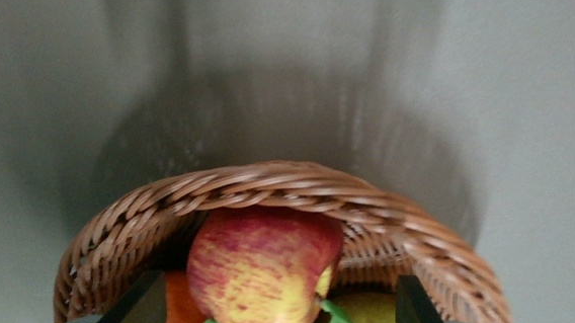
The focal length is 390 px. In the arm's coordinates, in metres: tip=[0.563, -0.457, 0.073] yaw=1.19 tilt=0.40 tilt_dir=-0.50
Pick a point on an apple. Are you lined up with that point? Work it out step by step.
Apple: pixel (263, 275)
Where the gripper would land: (281, 300)
Offset right in the image ≈ -0.007 m
Offset up in the image ≈ 0.012 m
Image right, in the arm's axes = (cos(yaw), sin(yaw)) = (cos(1.19), sin(1.19)) = (0.372, 0.928)
Image up, in the arm's axes = (-sin(yaw), cos(yaw)) = (-0.928, 0.372)
Move = offset right × image right + offset up × image up = -0.007 × (0.372, 0.928) + 0.012 × (-0.928, 0.372) = (-0.014, -0.002) m
Goal = tip + move = (0.563, -0.457) + (-0.014, -0.002) = (0.549, -0.459) m
Length of the move = √((-0.014)² + (-0.002)²) = 0.014 m
Lined up (within 0.02 m)? 0.014 < 0.02, so yes
